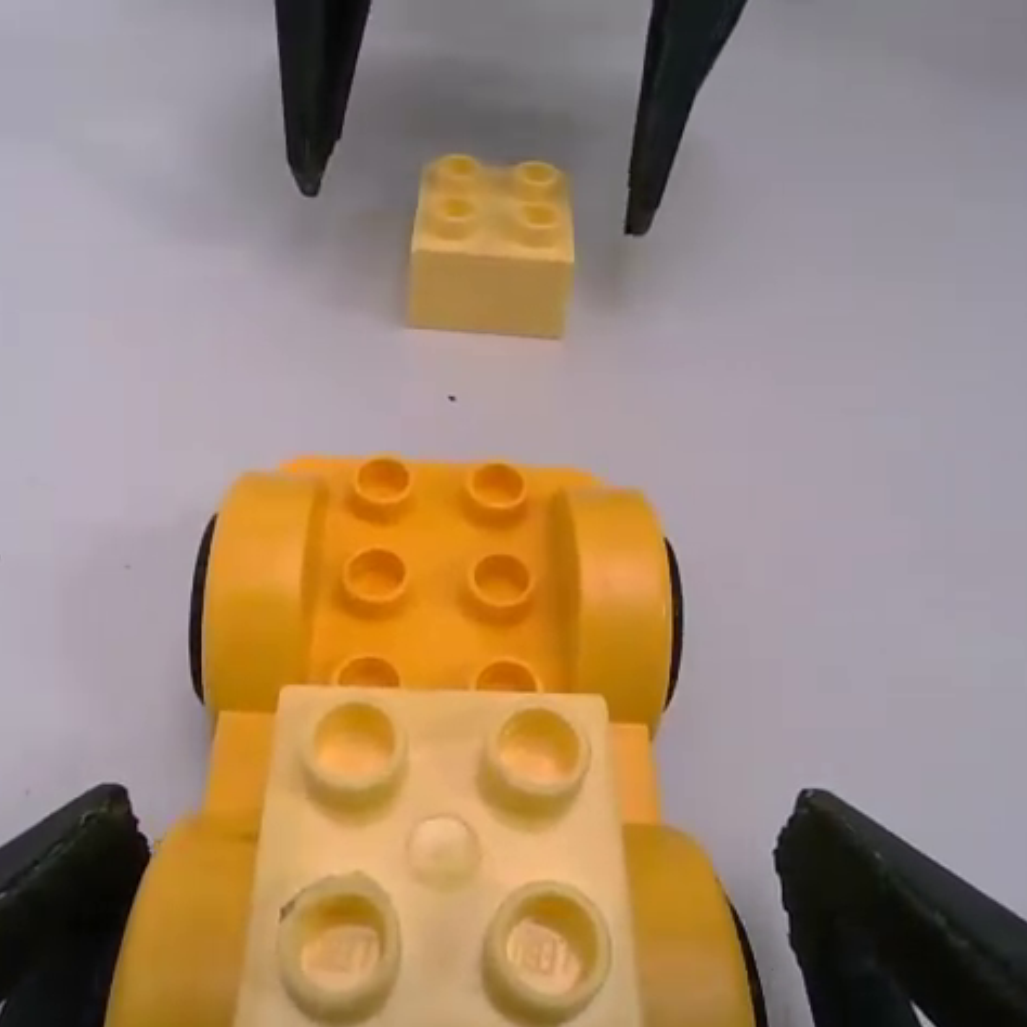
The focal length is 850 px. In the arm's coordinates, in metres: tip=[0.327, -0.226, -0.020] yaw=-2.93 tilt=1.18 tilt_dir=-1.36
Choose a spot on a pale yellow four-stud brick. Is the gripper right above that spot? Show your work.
Pale yellow four-stud brick: pixel (440, 856)
Spot straight below the gripper: (458, 835)
Gap right in the picture ≈ -0.002 m
Gap up in the picture ≈ -0.010 m
Picture right, in the arm's axes = (cos(yaw), sin(yaw)) = (cos(-2.93), sin(-2.93)) = (-0.978, -0.210)
Picture up, in the arm's axes = (-sin(yaw), cos(yaw)) = (0.210, -0.978)
Move = gap right × picture right + gap up × picture up = -0.002 × (-0.978, -0.210) + (-0.010) × (0.210, -0.978) = (0.000, 0.010) m
Goal = tip + move = (0.327, -0.226) + (0.000, 0.010) = (0.327, -0.216) m
Length of the move = √(0.000² + 0.010²) = 0.010 m
Lined up (within 0.02 m)? 0.010 < 0.02, so yes
